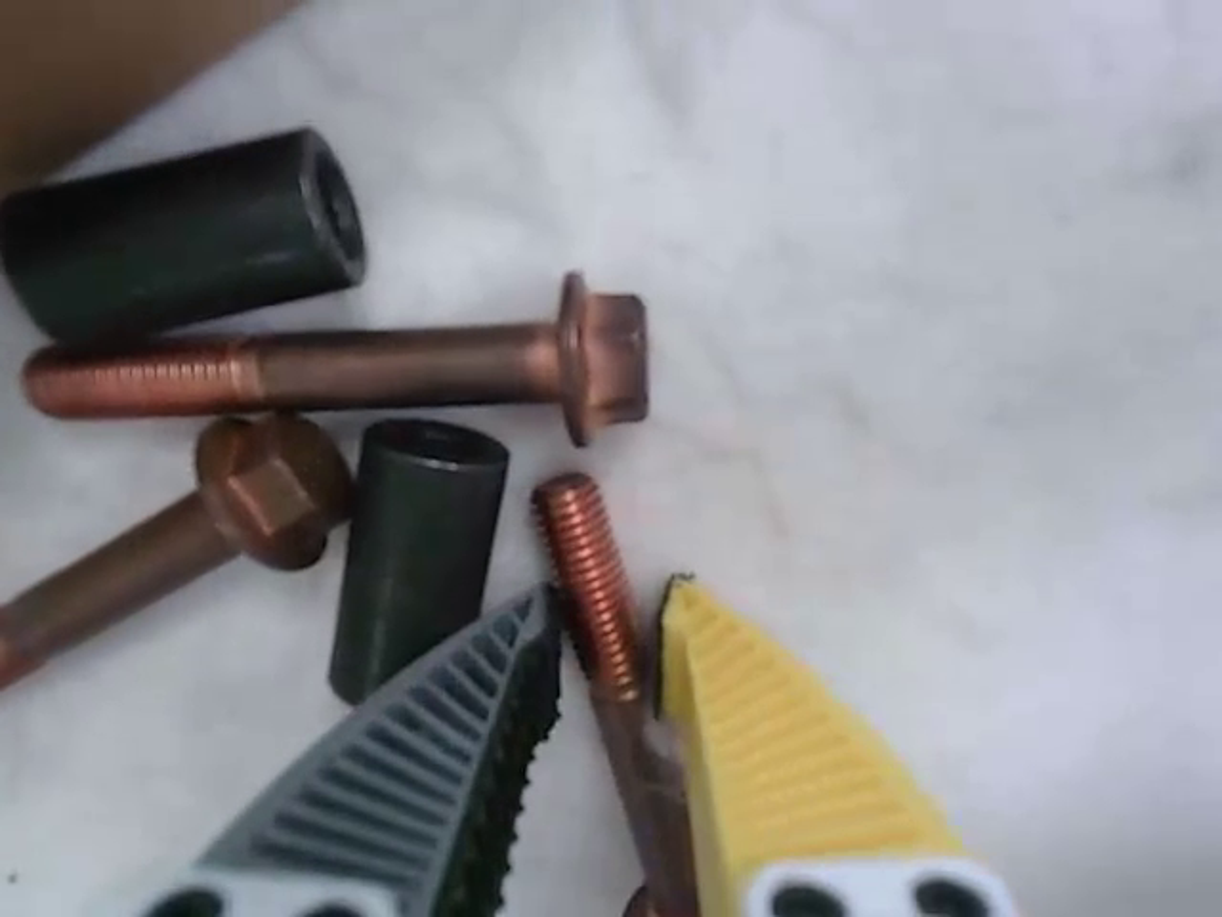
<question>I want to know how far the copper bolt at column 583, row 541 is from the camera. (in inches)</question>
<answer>Its depth is about 4.4 inches.</answer>
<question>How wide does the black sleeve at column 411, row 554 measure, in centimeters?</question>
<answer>About 1.7 centimeters across.</answer>
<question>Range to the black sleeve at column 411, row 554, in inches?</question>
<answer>4.0 inches or so.</answer>
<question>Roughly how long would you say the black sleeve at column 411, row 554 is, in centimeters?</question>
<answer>Roughly 3.0 centimeters at its longest.</answer>
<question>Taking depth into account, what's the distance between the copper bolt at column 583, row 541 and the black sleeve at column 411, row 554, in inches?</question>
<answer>Around 0.9 inches.</answer>
